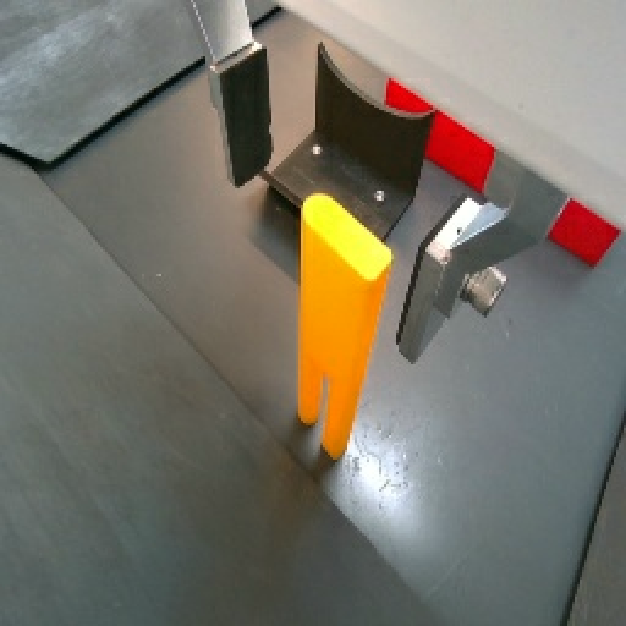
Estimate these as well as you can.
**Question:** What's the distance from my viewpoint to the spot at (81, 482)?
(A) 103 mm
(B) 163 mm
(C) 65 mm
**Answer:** B

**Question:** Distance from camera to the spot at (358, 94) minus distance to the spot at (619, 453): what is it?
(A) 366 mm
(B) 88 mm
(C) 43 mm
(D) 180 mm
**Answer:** B

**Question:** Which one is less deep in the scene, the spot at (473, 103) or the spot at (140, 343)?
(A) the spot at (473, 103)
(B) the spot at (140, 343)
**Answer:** A

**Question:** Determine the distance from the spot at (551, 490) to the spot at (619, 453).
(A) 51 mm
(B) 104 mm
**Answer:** A

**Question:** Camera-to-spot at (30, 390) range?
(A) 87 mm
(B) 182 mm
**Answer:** B

